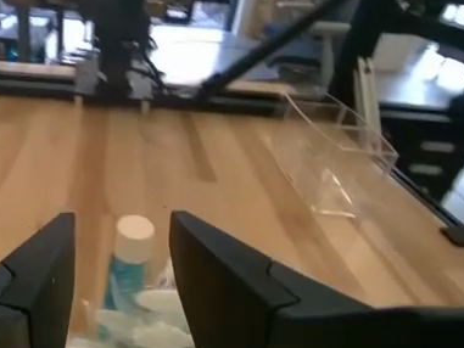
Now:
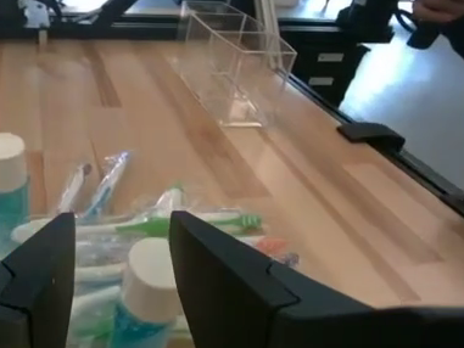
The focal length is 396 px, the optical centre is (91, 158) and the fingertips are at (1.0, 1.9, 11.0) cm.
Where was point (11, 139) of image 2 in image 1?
[141, 219]
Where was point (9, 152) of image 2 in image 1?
[142, 233]
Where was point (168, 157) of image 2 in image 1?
[260, 237]
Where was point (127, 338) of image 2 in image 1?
out of view
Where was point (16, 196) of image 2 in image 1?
[141, 267]
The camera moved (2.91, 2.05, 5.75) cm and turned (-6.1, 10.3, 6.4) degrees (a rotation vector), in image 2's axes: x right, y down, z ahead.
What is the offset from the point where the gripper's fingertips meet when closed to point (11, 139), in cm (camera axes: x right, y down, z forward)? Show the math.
Match in image 1: (141, 219)
Lens distortion: small
With the camera's turn undone = (141, 219) rotated by (6.1, -10.3, -6.4) degrees = (73, 174)
Shift in x = 73 - 11 = 62 px
Pixels from centre = 73 - 91 = -18 px
Depth = (focal length × move right - pixels from centre × move ahead) / shift = (396 × 2.91 - (-18) × 5.75) / 62 = (1152.36 - (-103.5)) / 62 = 1255.86 / 62 = 20.3 cm
Right of the camera = (x - centre x) × depth / focal length = (11 - 91) × 20.3 / 396 = -4.1 cm
Down from the camera = (y - centre y) × depth / focal length = (139 - 158) × 20.3 / 396 = -1.0 cm
From the fingertips = (right, down, depth) - fingertips = (-4.1, -1.0, 20.3) - (1.0, 1.9, 11.0) = (-5.1, -2.9, 9.3) cm
Between the fingers? no
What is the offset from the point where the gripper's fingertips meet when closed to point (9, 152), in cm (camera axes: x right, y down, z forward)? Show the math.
Match in image 1: (142, 233)
Lens distortion: small
With the camera's turn undone = (142, 233) rotated by (6.1, -10.3, -6.4) degrees = (76, 188)
Shift in x = 76 - 9 = 67 px
Pixels from centre = 76 - 91 = -15 px
Depth = (focal length × move right - pixels from centre × move ahead) / shift = (396 × 2.91 - (-15) × 5.75) / 67 = (1152.36 - (-86.25)) / 67 = 1238.61 / 67 = 18.5 cm
Right of the camera = (x - centre x) × depth / focal length = (9 - 91) × 18.5 / 396 = -3.8 cm
Down from the camera = (y - centre y) × depth / focal length = (152 - 158) × 18.5 / 396 = -0.3 cm
From the fingertips = (right, down, depth) - fingertips = (-3.8, -0.3, 18.5) - (1.0, 1.9, 11.0) = (-4.8, -2.2, 7.5) cm
Between the fingers? no
